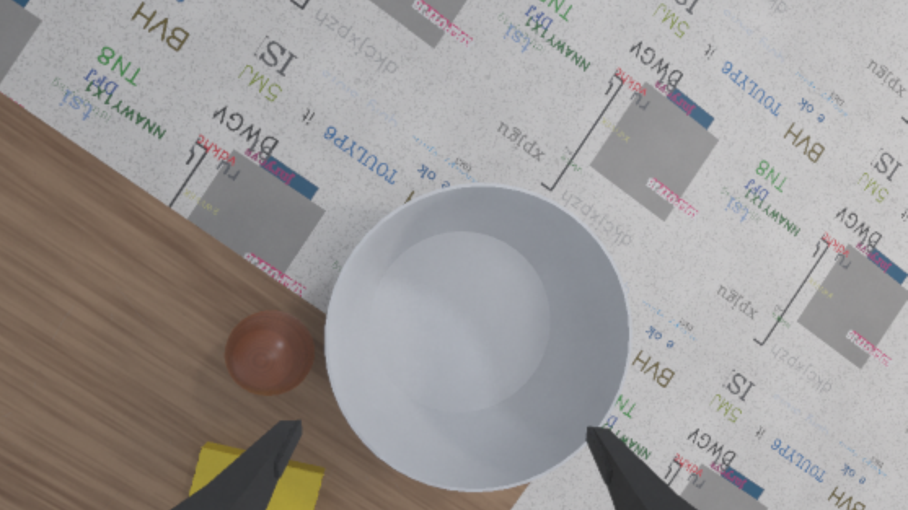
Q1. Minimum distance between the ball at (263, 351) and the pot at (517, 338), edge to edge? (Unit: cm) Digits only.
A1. 1.6

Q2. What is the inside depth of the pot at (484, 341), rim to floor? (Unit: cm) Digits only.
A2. 6.7

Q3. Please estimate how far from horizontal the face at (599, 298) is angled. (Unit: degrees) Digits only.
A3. 83

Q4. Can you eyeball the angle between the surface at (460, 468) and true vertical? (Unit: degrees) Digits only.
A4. 5

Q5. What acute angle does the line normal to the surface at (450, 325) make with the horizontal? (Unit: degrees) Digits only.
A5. 90

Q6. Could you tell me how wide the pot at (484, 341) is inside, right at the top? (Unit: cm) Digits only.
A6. 13.2

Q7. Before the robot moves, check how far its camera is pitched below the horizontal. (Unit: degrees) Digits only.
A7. 83

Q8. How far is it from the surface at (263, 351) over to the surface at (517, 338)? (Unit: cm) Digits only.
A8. 13.7

